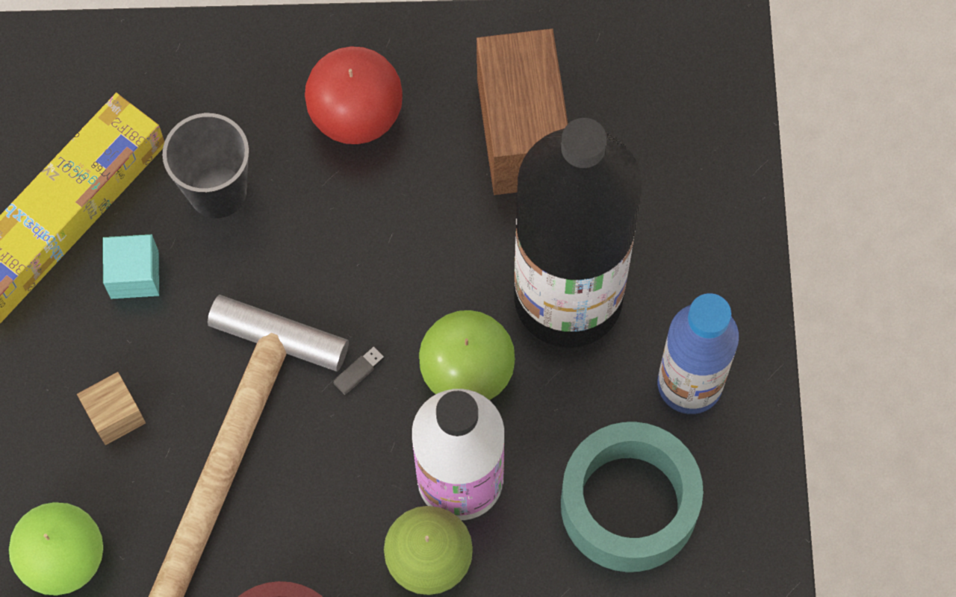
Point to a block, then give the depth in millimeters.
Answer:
(517, 98), 1716 millimeters

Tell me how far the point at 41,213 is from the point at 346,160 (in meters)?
0.25

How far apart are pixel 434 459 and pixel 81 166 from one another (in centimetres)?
40.6

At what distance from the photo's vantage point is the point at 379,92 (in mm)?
1734

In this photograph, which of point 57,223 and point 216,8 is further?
point 216,8

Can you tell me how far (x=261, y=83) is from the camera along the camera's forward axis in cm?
181.1

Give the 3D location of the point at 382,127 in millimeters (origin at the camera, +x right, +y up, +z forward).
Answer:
(-78, 138, 1751)

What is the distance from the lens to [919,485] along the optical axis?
2573mm

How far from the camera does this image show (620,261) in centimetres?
158.8

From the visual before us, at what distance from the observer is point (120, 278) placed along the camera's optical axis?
1710 mm

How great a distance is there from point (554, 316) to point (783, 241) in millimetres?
220

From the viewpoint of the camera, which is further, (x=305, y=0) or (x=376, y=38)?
(x=305, y=0)

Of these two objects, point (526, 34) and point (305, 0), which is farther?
point (305, 0)

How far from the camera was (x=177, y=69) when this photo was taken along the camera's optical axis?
1.81 m

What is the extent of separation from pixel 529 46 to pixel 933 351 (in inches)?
42.02

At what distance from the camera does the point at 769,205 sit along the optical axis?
1.77 meters

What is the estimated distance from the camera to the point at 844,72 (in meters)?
2.76

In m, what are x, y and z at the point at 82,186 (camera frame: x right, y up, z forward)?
(-0.317, 0.090, 1.734)
